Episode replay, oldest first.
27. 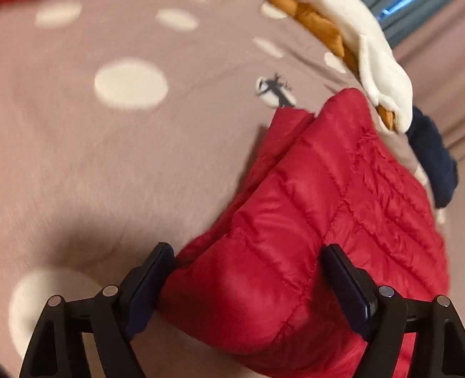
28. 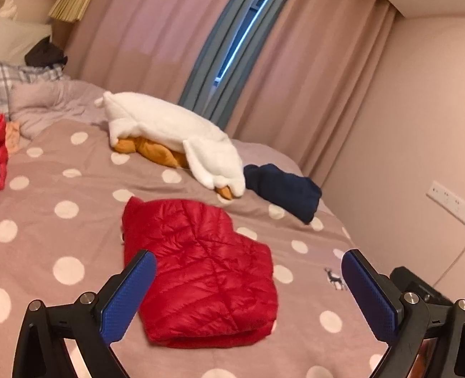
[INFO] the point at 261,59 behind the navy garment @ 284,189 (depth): 16.6 inches
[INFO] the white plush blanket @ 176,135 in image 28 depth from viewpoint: 28.7 inches
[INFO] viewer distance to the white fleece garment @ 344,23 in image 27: 14.9 inches
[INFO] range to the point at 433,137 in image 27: 16.9 inches
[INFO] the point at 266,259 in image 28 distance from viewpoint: 17.3 inches
